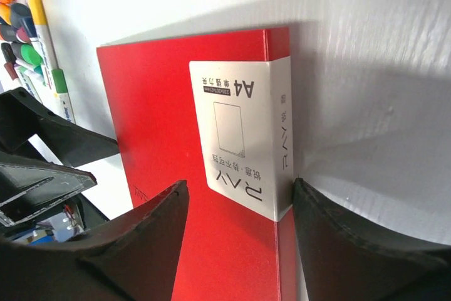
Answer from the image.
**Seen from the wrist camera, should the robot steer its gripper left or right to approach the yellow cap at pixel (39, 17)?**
left

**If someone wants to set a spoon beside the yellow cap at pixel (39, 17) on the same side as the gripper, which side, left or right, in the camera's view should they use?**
right

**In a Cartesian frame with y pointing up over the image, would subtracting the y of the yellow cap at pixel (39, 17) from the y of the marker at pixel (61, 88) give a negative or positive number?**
negative

